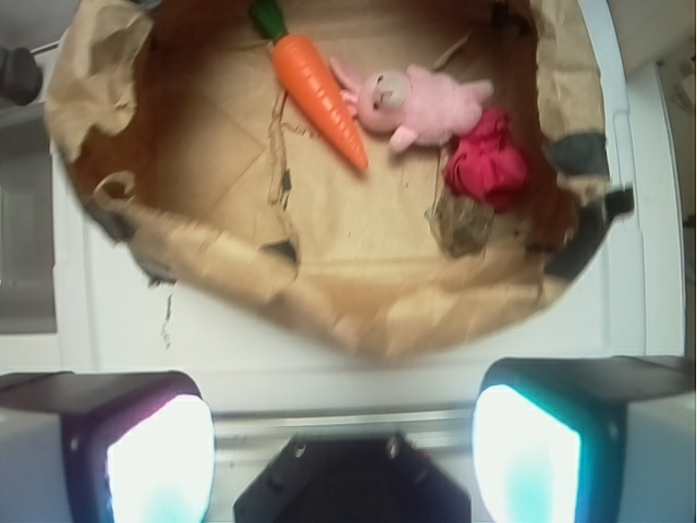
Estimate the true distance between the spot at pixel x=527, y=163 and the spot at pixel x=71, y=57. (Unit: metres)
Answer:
0.222 m
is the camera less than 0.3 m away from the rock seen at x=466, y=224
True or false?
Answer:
true
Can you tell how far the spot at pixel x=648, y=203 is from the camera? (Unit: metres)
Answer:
0.225 m
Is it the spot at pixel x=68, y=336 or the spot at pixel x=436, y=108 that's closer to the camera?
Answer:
the spot at pixel x=436, y=108
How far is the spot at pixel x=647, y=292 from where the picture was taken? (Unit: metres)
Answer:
0.225 m
